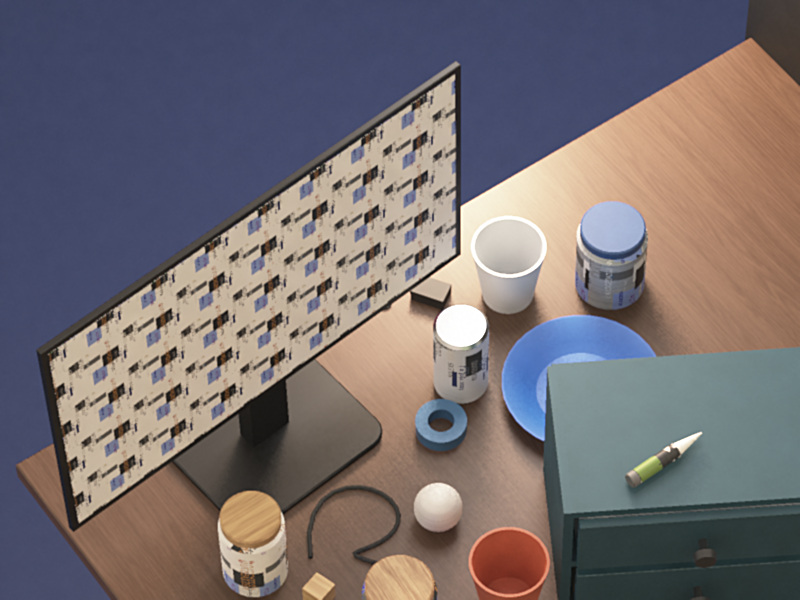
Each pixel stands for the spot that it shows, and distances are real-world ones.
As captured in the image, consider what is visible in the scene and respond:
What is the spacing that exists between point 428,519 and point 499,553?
0.096 m

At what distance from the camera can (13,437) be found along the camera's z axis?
5.062 meters

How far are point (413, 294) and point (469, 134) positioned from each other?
1277mm

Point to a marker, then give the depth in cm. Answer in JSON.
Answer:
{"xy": [658, 461], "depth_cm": 372.1}

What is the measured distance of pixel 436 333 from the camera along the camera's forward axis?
3.966 m

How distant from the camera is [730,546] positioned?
3.764 metres

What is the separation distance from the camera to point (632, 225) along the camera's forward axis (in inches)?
159.60

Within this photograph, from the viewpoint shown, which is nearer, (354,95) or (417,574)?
(417,574)

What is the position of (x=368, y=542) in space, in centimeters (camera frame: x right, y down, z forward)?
(-3.7, 28.3, 394.5)

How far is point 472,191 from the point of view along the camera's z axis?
5.312 metres

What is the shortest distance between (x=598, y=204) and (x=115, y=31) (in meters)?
1.631

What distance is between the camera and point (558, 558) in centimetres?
383.5

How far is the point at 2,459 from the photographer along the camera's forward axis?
5.040 metres

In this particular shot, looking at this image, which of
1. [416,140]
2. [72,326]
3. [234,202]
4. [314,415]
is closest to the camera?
[72,326]

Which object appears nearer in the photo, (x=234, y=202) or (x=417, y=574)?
(x=417, y=574)

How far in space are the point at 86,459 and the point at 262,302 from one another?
26.3 centimetres

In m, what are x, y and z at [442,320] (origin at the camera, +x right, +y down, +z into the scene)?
(0.050, 0.024, 3.975)

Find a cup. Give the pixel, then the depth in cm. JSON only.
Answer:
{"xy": [509, 565], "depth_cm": 389.5}

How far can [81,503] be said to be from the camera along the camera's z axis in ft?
12.431
